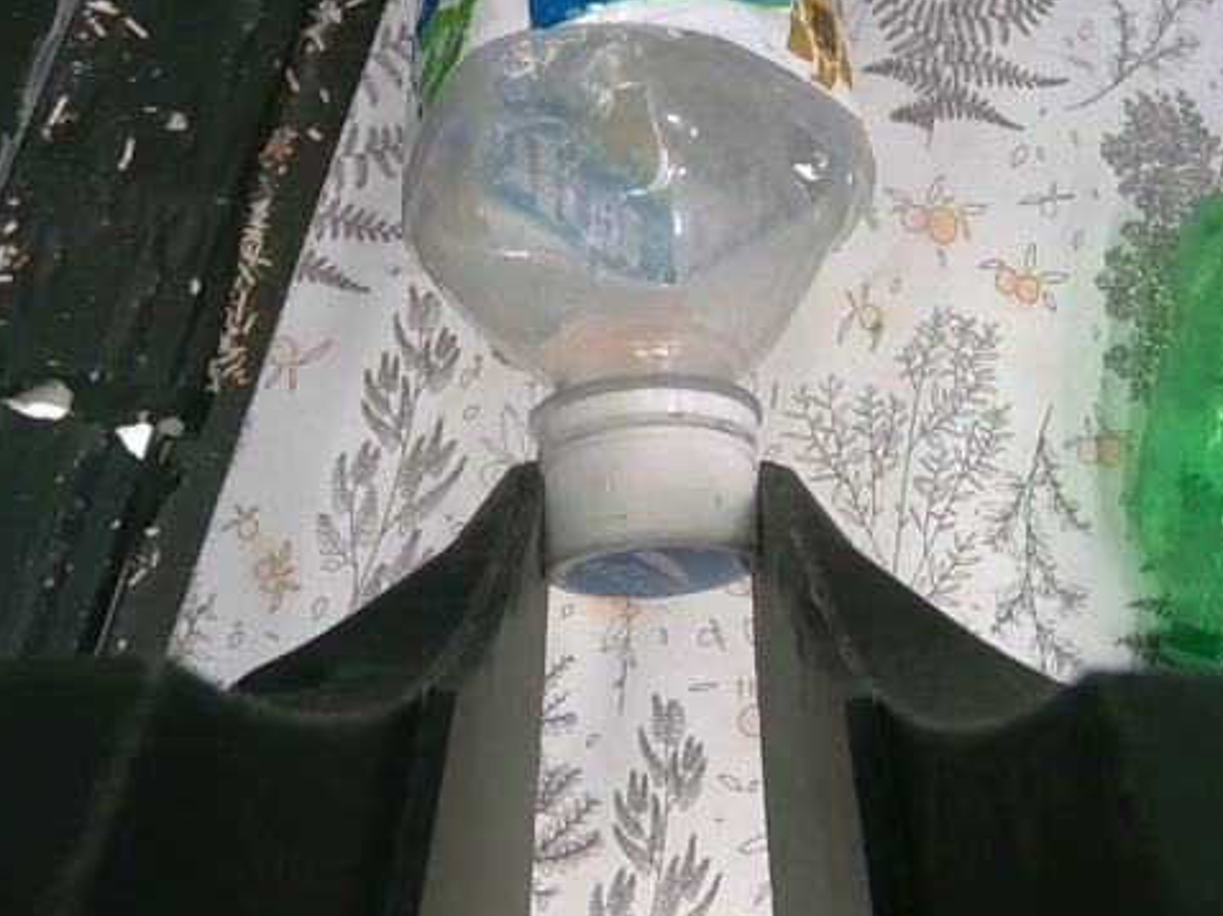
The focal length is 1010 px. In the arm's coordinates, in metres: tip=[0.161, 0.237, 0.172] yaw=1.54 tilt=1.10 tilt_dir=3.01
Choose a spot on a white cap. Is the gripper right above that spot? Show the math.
White cap: at (648, 461)
Going straight down, the gripper lands at: (659, 488)
Gap right in the image ≈ -0.005 m
Gap up in the image ≈ 0.002 m
Image right, in the arm's axes = (cos(yaw), sin(yaw)) = (cos(1.54), sin(1.54)) = (0.031, 1.000)
Image up, in the arm's axes = (-sin(yaw), cos(yaw)) = (-1.000, 0.031)
Move = gap right × image right + gap up × image up = -0.005 × (0.031, 1.000) + 0.002 × (-1.000, 0.031) = (-0.002, -0.005) m
Target = tip + move = (0.161, 0.237) + (-0.002, -0.005) = (0.159, 0.232) m
Length of the move = √((-0.002)² + (-0.005)²) = 0.005 m
Lined up (within 0.02 m)? 0.005 < 0.02, so yes
